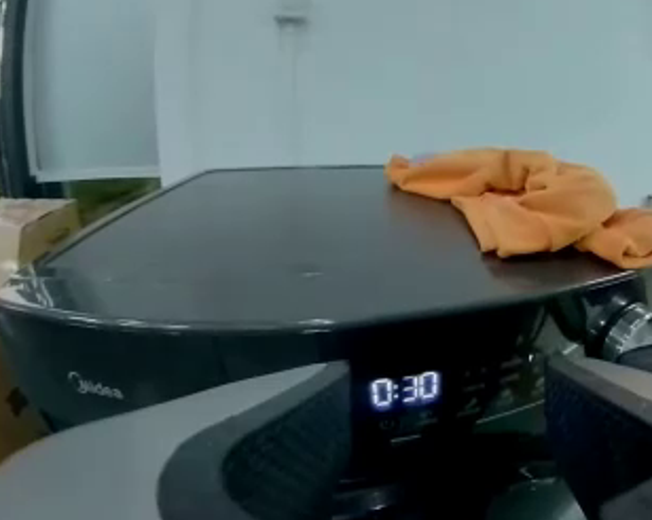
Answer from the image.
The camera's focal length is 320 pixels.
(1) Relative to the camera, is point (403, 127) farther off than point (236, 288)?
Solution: yes
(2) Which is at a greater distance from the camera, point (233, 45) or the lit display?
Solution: point (233, 45)
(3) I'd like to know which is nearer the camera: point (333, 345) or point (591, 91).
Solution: point (333, 345)
